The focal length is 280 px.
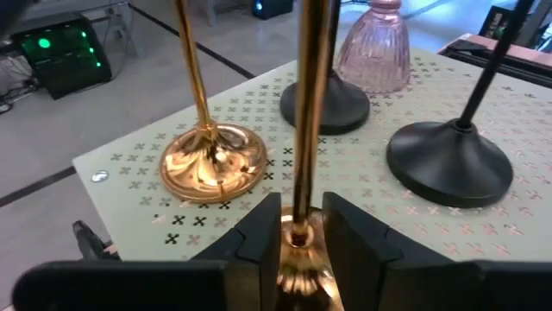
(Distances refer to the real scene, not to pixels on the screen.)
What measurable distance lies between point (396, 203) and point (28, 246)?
1548mm

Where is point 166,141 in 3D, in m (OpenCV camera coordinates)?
(-0.081, -0.013, 0.203)

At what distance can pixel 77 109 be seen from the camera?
1.998 meters

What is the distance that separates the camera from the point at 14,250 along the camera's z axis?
1157 mm

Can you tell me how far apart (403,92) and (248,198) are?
16.7 cm

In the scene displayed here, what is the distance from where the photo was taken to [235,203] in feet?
0.528

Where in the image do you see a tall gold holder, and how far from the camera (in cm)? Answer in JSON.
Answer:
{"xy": [211, 162], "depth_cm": 16.2}

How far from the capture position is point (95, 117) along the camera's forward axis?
191.9 cm

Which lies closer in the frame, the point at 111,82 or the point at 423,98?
the point at 423,98

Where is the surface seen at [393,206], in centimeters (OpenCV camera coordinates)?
(6.5, 2.7, 15.7)

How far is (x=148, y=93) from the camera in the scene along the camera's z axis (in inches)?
84.30

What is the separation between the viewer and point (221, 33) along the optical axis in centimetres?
304.1

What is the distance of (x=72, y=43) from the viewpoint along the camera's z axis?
2.032 metres

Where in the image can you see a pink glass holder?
(379, 47)

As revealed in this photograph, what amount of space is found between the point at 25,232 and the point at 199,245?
1548mm

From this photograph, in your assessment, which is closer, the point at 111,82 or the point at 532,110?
the point at 532,110

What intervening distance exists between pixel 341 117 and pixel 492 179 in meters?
0.097

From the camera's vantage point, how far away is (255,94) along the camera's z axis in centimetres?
24.4

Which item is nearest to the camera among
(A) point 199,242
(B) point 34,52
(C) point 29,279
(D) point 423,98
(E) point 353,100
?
(C) point 29,279
